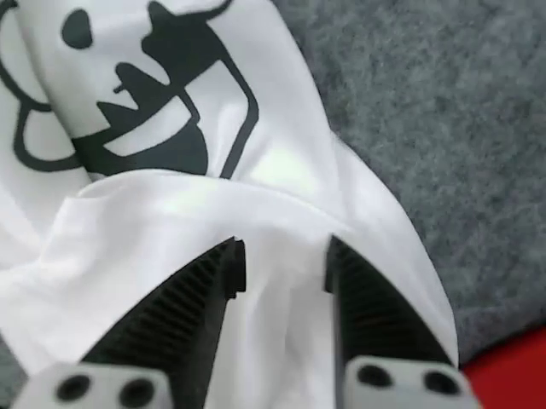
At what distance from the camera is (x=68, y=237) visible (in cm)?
14.4

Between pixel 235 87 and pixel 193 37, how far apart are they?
0.067 ft

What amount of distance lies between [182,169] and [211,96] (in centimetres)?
2.7

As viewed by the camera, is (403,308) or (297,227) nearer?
(403,308)

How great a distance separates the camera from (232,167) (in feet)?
0.449

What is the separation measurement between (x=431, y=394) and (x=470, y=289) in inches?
4.65

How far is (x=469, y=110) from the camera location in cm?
14.1

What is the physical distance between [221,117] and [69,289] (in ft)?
0.299

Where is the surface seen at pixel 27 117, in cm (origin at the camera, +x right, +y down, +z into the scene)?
(-8.2, -2.8, 13.3)

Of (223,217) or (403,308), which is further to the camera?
(223,217)

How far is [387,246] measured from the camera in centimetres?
14.5

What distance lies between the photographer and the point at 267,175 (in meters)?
0.138

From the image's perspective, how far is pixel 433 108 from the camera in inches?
5.54

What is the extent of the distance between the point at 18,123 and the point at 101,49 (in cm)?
4.0

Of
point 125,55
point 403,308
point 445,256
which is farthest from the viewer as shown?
point 445,256

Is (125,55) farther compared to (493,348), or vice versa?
(493,348)

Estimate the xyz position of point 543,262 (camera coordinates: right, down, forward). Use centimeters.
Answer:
(11.8, 2.7, 16.6)

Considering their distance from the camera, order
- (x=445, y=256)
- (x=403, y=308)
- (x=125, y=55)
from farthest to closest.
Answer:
(x=445, y=256), (x=125, y=55), (x=403, y=308)

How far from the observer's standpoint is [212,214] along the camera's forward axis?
0.469 feet

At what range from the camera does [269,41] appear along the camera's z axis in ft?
0.413

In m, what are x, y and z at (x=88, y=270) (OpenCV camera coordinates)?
(-0.070, 0.027, 0.150)

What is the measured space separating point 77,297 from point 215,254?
0.229 feet

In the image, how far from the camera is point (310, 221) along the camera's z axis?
0.461 ft
